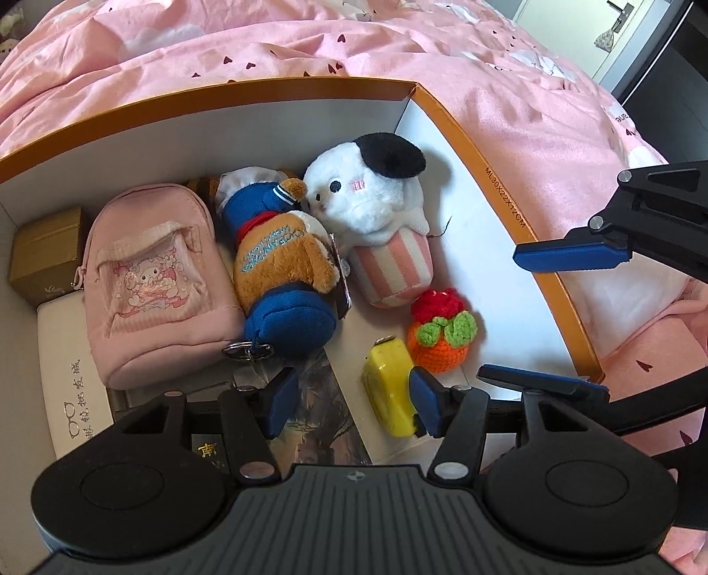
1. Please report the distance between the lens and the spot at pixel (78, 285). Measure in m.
Around 0.138 meters
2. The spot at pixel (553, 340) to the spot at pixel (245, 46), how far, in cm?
Around 39.2 centimeters
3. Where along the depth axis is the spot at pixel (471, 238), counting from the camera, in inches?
Around 7.6 inches
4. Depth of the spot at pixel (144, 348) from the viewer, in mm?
Around 134 millimeters
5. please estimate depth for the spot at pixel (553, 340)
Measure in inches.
Around 6.0 inches
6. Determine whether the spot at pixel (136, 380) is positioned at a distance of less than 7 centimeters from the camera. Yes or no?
No
